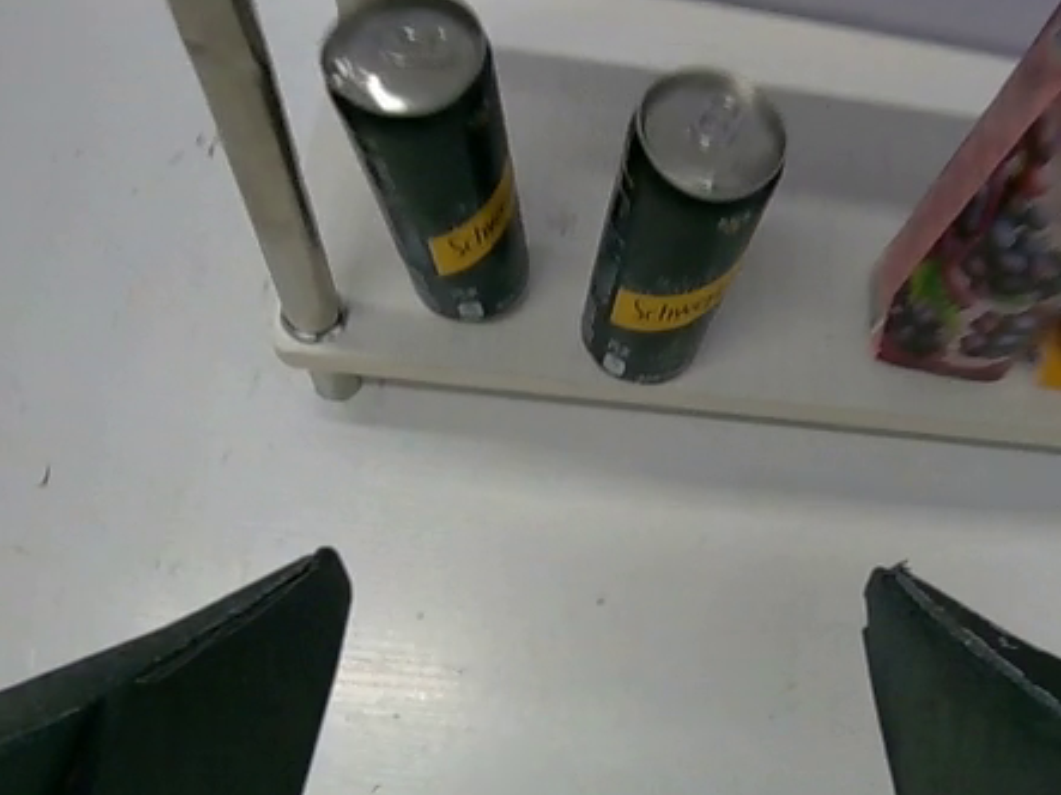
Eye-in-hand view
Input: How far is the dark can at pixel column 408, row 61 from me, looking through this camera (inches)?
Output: 12.2
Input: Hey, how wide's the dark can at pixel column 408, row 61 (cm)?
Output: 5.3
